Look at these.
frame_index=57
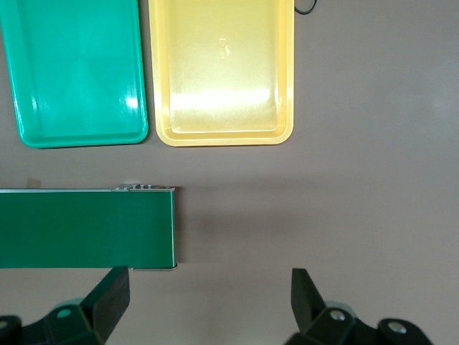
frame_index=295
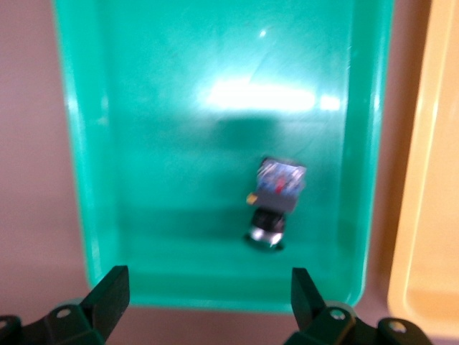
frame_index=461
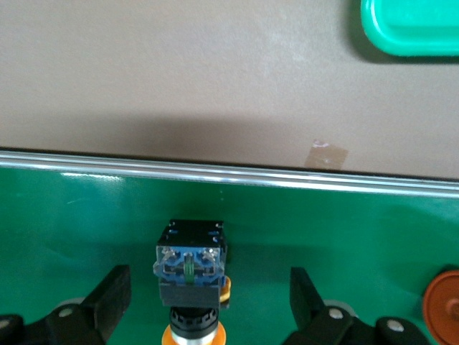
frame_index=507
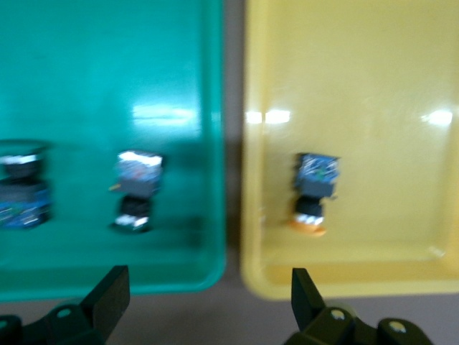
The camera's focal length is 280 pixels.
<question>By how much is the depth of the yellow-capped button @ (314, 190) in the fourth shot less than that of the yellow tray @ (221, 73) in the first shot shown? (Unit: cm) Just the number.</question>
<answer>27.9</answer>
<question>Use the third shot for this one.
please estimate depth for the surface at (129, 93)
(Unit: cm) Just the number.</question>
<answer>21.2</answer>
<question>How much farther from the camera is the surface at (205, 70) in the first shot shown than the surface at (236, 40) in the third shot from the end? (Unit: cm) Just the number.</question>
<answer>31.5</answer>
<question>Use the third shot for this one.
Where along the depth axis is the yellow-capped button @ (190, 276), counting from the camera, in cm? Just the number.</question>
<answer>15.3</answer>
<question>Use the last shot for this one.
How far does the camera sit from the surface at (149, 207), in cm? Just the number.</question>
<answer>26.4</answer>
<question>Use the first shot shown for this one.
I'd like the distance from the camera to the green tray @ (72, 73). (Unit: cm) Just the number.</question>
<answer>54.2</answer>
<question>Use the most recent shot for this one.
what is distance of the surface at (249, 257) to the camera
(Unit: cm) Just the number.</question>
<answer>27.2</answer>
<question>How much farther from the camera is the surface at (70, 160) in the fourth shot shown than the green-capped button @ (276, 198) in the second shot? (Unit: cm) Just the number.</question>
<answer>4.4</answer>
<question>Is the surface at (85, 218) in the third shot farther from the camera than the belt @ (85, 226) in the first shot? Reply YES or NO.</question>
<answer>NO</answer>
